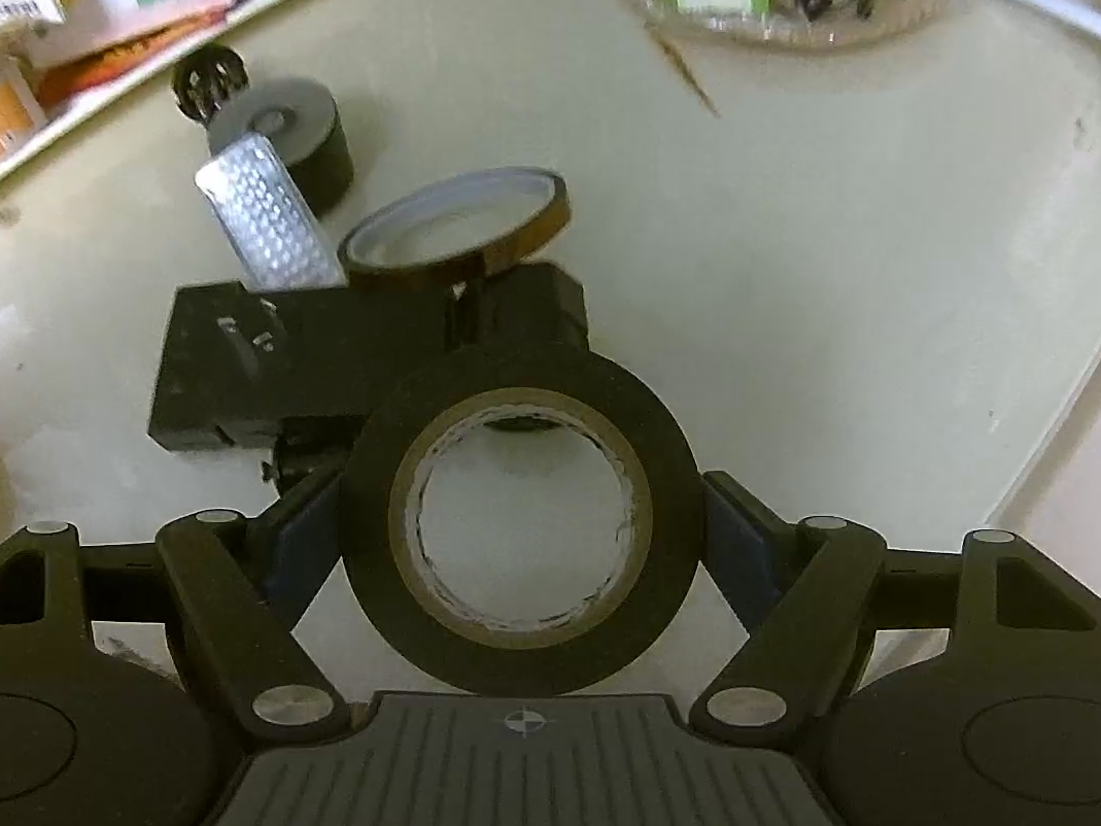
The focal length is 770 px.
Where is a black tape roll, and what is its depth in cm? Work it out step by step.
Position in the image: (575, 386)
Opposite edges: (340, 520), (702, 520)
Size in the image = 702 - 340 = 362 px
Actual size ≈ 5.9 cm
Distance = focal length * actual size / size in the image = 770 * 5.9 / 362 = 12.5 cm
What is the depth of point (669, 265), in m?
0.30
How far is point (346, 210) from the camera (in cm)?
33.3
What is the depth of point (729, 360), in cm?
27.8
